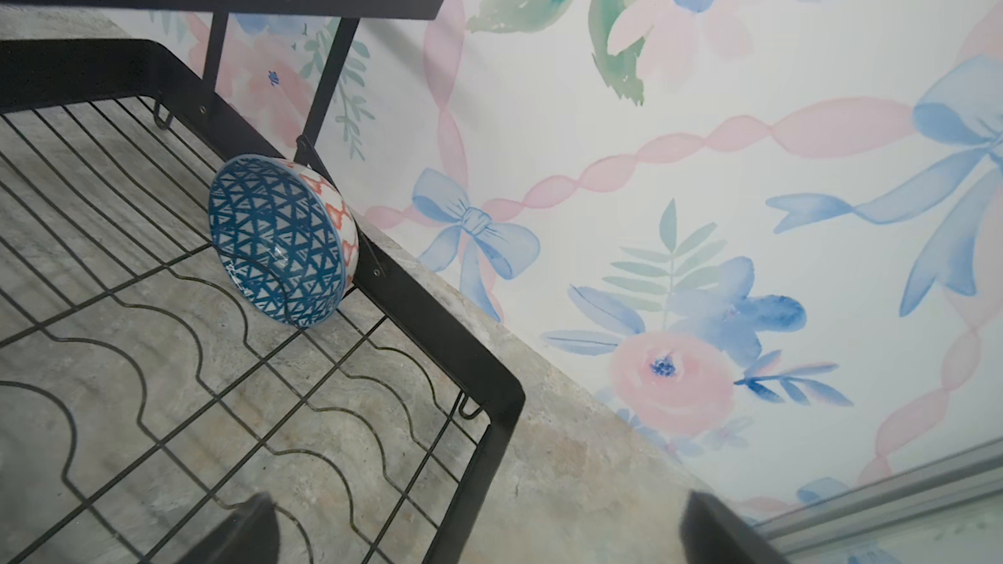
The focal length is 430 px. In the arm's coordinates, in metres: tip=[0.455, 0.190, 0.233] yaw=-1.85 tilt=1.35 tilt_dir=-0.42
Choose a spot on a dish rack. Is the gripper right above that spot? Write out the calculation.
Dish rack: at (113, 401)
Spot straight below the gripper: below the picture
Error right in the picture ≈ -0.114 m
Error up in the picture ≈ 0.105 m
Picture right, in the arm's axes = (cos(yaw), sin(yaw)) = (cos(-1.85), sin(-1.85)) = (-0.276, -0.961)
Picture up, in the arm's axes = (-sin(yaw), cos(yaw)) = (0.961, -0.276)
Move = error right × picture right + error up × picture up = -0.114 × (-0.276, -0.961) + 0.105 × (0.961, -0.276) = (0.132, 0.081) m
New position = tip + move = (0.455, 0.190) + (0.132, 0.081) = (0.587, 0.271) m
Length of the move = √(0.132² + 0.081²) = 0.155 m
Lined up (within 0.02 m)? 0.155 ≥ 0.02, so no
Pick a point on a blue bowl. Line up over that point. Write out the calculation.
Blue bowl: at (274, 236)
Spot straight below the gripper: below the picture
Error right in the picture ≈ -0.078 m
Error up in the picture ≈ 0.240 m
Picture right, in the arm's axes = (cos(yaw), sin(yaw)) = (cos(-1.85), sin(-1.85)) = (-0.276, -0.961)
Picture up, in the arm's axes = (-sin(yaw), cos(yaw)) = (0.961, -0.276)
Move = error right × picture right + error up × picture up = -0.078 × (-0.276, -0.961) + 0.240 × (0.961, -0.276) = (0.252, 0.009) m
New position = tip + move = (0.455, 0.190) + (0.252, 0.009) = (0.707, 0.199) m
Length of the move = √(0.252² + 0.009²) = 0.252 m
Lined up before moving (within 0.02 m)? 0.252 ≥ 0.02, so no
